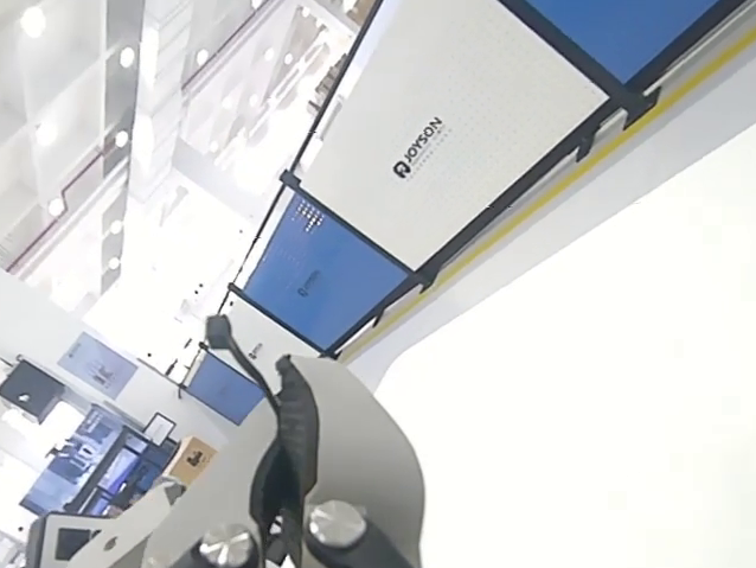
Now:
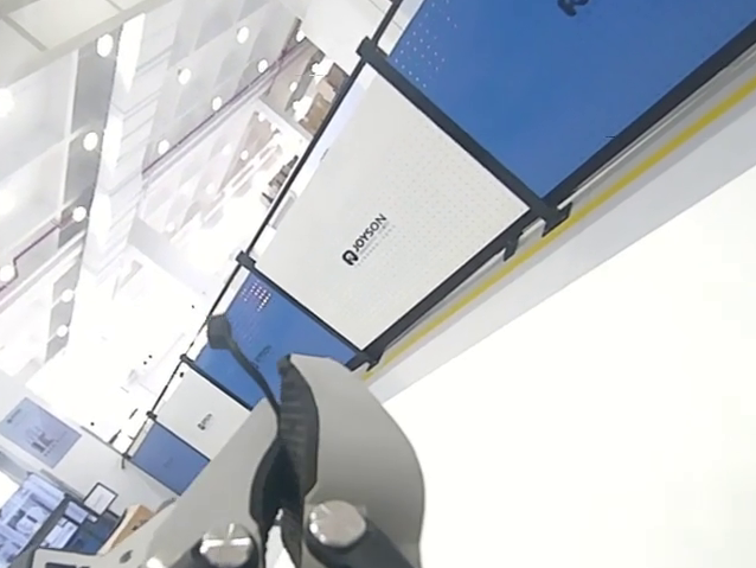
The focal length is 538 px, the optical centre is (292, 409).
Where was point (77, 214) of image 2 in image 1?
[119, 138]
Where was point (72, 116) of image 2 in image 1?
[107, 31]
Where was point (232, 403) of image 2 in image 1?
[283, 332]
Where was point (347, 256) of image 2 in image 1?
[399, 168]
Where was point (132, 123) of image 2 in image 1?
[168, 33]
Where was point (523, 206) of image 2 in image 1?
[601, 95]
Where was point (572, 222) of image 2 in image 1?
[660, 111]
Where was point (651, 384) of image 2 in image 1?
[727, 320]
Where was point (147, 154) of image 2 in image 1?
[186, 67]
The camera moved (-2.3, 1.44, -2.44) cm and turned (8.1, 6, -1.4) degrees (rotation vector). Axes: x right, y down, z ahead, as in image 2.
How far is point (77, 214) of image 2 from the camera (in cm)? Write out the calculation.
In image 1: (119, 138)
Lens distortion: small
Without the rotation = (119, 138) rotated by (-8.1, -6, 1.4) degrees = (73, 215)
Shift in x = 73 - 77 = -4 px, too small to triangulate
Depth by eye: about 748.8 cm
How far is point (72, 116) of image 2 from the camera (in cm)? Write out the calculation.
In image 1: (107, 31)
Lens distortion: small
Without the rotation = (107, 31) rotated by (-8.1, -6, 1.4) degrees = (68, 118)
Shift in x = 68 - 72 = -4 px, too small to triangulate
Depth by eye: about 677.1 cm
